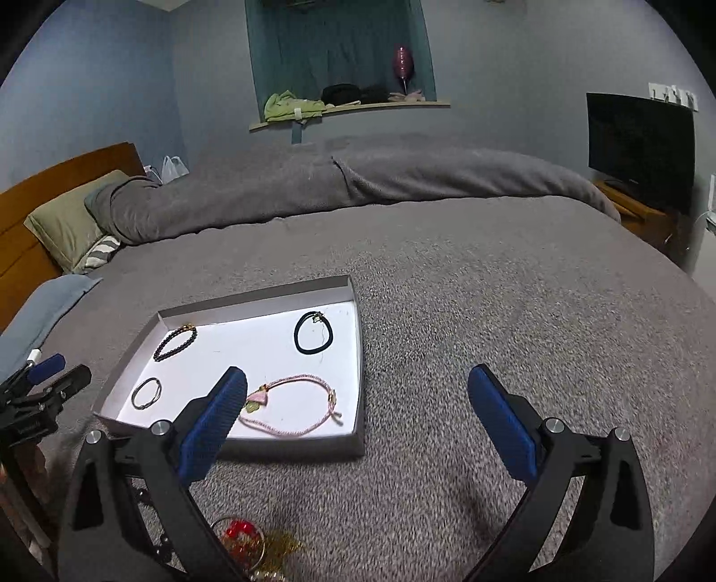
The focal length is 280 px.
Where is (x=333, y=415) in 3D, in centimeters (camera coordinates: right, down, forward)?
(-1.7, 9.4, 19.9)

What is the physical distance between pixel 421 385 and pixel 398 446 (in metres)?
0.057

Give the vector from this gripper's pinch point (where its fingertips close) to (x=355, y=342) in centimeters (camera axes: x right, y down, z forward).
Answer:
(-0.1, 1.0, 13.4)

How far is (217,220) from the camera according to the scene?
70.0cm

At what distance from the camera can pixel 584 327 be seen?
0.212m

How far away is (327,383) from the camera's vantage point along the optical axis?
22.7cm

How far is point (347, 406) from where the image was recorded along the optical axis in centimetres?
20.4

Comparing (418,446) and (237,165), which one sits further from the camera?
(237,165)

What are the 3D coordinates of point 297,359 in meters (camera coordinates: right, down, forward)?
(-0.056, 0.063, 0.257)

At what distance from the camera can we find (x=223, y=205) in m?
0.697

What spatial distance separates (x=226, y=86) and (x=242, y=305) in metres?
2.312

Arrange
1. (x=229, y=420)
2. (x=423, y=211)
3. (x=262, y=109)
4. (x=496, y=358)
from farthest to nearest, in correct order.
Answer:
(x=262, y=109)
(x=423, y=211)
(x=496, y=358)
(x=229, y=420)

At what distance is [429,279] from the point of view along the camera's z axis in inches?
13.38

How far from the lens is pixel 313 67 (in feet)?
6.475

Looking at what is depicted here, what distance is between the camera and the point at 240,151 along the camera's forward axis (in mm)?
1929

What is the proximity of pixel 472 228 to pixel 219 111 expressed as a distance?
230.3 cm

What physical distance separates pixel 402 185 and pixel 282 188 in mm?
312

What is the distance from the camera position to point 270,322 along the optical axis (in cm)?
31.5

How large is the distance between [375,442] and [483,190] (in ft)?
2.068

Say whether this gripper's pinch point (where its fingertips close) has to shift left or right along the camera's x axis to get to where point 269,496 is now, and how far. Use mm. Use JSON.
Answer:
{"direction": "left", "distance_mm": 60}

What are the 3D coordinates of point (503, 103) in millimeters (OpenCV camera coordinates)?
(1229, -1590, 1641)

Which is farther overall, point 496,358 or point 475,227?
point 475,227

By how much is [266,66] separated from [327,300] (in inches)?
97.42

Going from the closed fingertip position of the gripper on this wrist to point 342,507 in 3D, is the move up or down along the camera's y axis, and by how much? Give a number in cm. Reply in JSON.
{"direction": "down", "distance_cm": 9.7}

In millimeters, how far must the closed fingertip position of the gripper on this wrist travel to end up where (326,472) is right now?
92

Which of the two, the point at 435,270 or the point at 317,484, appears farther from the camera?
the point at 435,270

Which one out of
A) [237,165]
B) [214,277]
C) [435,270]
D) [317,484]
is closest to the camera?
[317,484]
